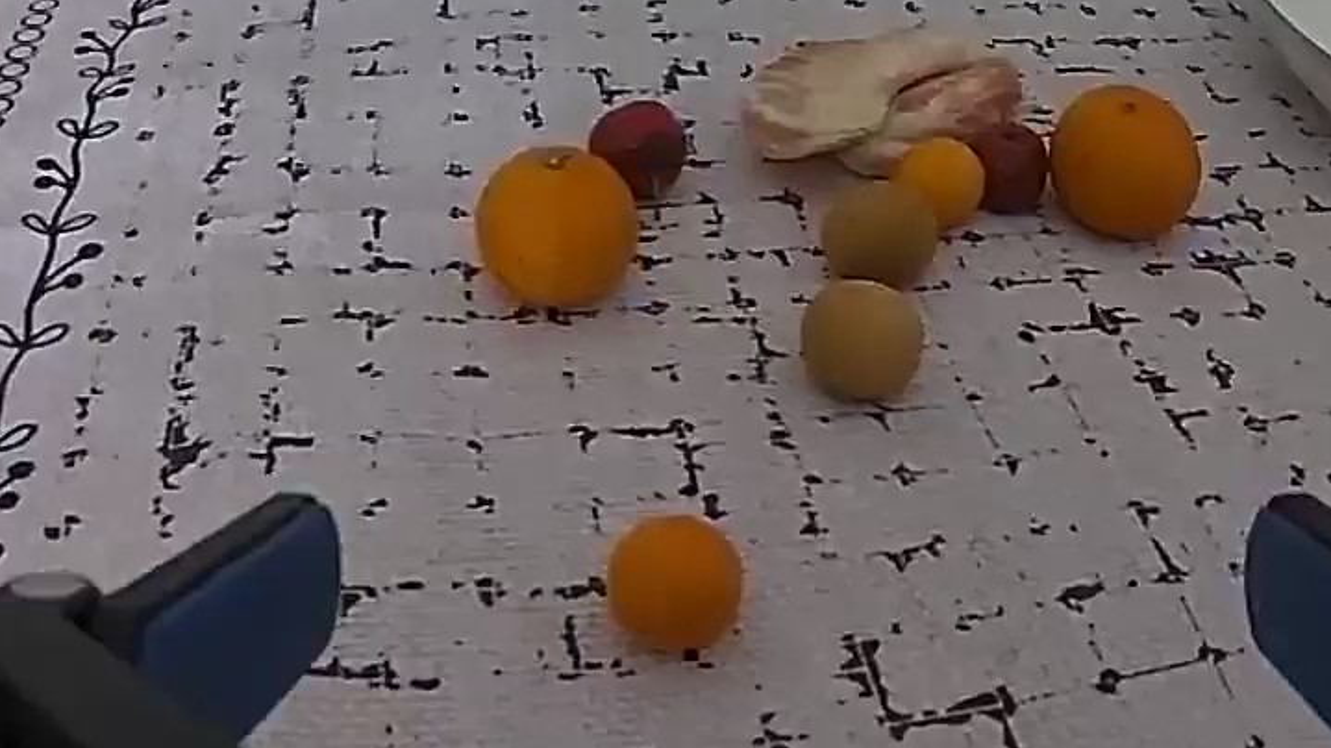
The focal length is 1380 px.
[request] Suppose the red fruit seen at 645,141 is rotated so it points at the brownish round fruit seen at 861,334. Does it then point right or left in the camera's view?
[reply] Right.
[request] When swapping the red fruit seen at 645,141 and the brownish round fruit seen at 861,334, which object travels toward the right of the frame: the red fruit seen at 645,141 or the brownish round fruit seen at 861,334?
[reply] The red fruit.
